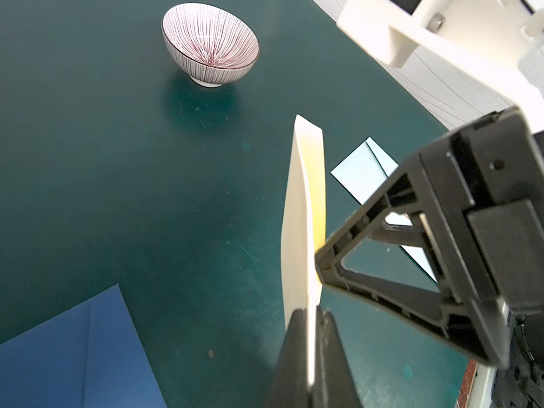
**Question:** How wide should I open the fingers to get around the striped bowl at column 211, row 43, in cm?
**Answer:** 11.3 cm.

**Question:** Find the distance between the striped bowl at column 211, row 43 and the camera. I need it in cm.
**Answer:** 38.9 cm.

